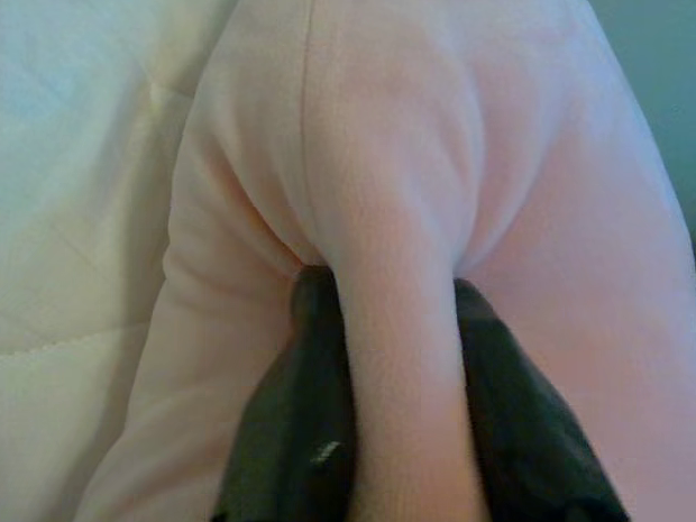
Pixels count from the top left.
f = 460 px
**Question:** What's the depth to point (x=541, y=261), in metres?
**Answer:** The distance between the lens and point (x=541, y=261) is 0.105 metres.

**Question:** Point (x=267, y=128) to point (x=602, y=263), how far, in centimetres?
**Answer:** Point (x=602, y=263) lies at a distance from point (x=267, y=128) of about 8.5 centimetres.

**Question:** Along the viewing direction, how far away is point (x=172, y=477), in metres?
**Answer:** From the lens, point (x=172, y=477) is about 0.088 metres away.

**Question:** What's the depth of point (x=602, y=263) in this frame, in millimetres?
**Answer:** The range from the camera to point (x=602, y=263) is 110 millimetres.

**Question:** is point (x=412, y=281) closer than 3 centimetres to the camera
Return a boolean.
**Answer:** false

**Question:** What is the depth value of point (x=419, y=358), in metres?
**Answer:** Along the camera's viewing axis, point (x=419, y=358) is 0.061 metres out.

